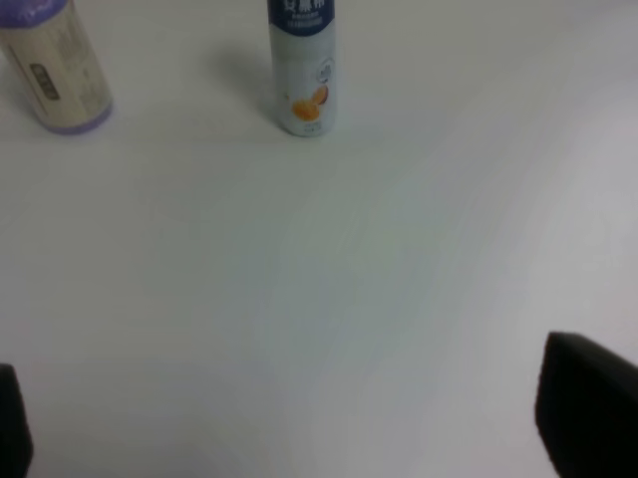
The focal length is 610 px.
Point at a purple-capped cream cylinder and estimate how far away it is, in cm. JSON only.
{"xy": [45, 44], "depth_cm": 42.2}
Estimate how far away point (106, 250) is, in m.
0.438
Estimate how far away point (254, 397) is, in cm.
37.5
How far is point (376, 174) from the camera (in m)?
0.470
